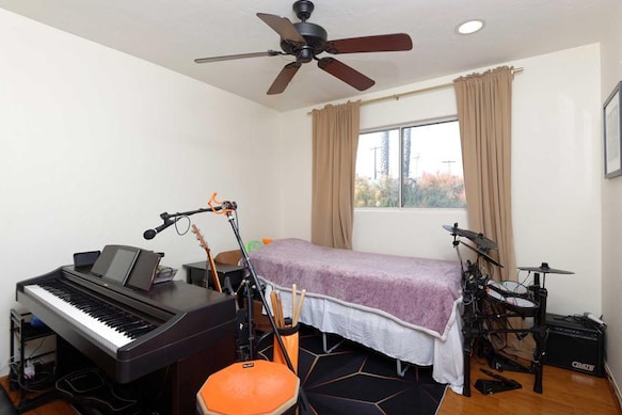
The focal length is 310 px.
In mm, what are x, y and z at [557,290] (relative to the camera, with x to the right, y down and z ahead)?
(2035, 688, 2577)

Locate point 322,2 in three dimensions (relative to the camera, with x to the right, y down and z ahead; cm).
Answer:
(7, -127, 195)

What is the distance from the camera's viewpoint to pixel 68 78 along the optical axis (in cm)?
237

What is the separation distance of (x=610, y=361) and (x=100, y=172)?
3.98 metres

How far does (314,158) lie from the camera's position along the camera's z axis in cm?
386

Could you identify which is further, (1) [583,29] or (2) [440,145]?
(2) [440,145]

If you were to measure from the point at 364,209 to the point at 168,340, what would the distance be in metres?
2.71

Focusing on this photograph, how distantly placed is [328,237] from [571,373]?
236 centimetres

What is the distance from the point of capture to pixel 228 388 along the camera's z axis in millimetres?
1172

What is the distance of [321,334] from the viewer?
9.46 ft

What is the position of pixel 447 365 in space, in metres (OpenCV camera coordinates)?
(0.89, 1.03, 2.04)

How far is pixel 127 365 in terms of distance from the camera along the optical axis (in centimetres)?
113

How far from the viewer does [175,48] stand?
101 inches

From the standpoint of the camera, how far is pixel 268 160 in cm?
412

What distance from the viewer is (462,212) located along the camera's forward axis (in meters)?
2.99

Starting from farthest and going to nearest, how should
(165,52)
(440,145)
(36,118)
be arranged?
(440,145), (165,52), (36,118)

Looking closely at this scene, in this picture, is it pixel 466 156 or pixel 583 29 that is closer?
pixel 583 29

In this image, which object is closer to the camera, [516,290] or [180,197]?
[516,290]

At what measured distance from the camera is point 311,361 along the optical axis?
241cm

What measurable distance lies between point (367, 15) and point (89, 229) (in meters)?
2.62

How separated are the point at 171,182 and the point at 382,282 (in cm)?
217

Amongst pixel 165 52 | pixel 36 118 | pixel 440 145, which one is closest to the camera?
pixel 36 118

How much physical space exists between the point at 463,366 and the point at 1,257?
10.2ft
